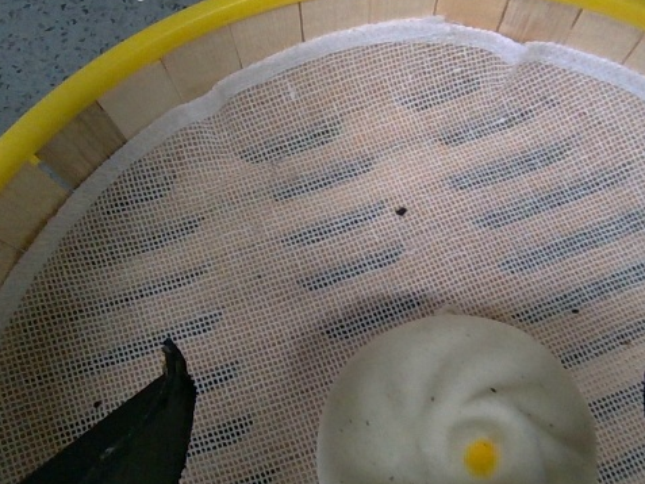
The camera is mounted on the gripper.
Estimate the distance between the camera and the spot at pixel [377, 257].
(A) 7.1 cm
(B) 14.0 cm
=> B
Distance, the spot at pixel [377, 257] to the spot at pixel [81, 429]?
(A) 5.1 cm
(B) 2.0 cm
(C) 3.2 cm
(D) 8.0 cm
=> D
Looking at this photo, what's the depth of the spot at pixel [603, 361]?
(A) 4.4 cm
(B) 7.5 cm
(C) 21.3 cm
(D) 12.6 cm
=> D
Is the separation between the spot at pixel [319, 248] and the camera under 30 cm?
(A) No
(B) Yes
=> B
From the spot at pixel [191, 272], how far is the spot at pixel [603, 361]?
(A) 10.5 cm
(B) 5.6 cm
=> A
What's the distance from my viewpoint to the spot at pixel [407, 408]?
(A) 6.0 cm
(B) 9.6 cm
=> B
